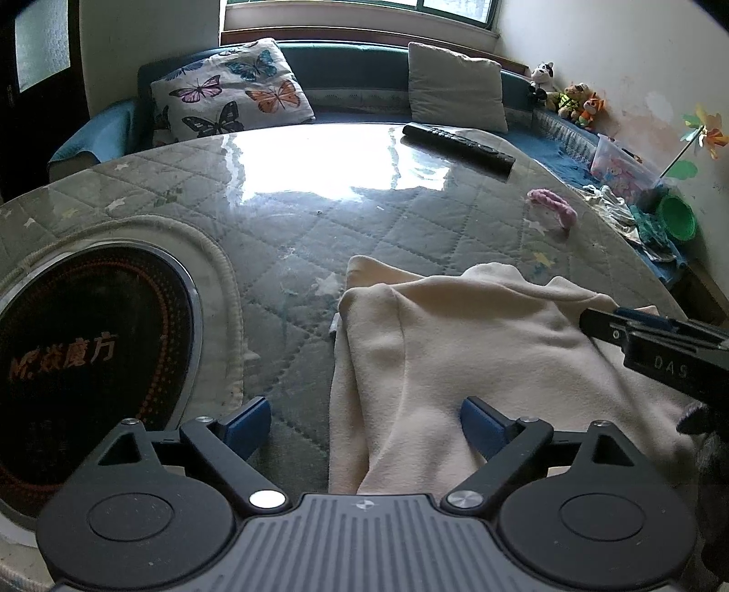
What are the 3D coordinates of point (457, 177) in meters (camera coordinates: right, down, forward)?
(0.106, -0.169, 0.367)

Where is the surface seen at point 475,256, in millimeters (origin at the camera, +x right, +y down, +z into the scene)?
(90, -53, 269)

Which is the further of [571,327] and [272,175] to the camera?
[272,175]

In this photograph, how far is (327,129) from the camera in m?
0.426

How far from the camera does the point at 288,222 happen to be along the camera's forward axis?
0.885 ft

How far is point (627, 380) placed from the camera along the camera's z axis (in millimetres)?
171

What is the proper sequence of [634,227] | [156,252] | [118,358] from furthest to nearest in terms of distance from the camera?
[634,227]
[156,252]
[118,358]

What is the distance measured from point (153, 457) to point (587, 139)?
212.8 cm

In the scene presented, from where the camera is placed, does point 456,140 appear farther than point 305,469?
Yes

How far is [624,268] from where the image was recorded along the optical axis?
11.97 inches

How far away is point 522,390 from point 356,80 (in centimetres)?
178.9

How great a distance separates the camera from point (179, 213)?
10.51 inches

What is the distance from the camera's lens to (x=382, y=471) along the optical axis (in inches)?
4.87

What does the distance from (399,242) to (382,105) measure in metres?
1.668

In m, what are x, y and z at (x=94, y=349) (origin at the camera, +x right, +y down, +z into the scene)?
(-0.183, 0.019, 0.173)

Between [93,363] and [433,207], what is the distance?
31.3 centimetres

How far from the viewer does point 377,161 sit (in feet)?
1.202

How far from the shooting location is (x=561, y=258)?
290 mm

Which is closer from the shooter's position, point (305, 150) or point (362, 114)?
point (305, 150)

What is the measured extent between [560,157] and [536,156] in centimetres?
21.8

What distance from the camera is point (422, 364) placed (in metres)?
0.168

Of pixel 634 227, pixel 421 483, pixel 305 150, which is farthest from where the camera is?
pixel 634 227

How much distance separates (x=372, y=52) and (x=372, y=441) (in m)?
1.850
